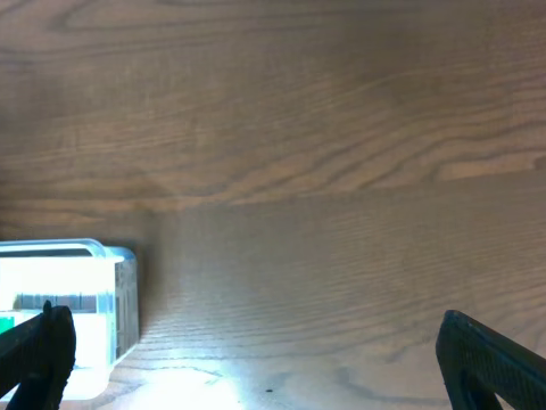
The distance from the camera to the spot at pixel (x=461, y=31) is 0.404 m.
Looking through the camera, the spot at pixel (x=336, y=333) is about 0.384 m away.
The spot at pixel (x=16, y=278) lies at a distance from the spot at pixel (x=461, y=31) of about 0.541 m.
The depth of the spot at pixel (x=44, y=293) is 0.369 m.
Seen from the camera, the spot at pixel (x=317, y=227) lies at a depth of 0.394 m.
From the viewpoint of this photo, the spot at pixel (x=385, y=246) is 0.389 m away.
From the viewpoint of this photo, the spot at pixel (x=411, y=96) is 0.401 m away.
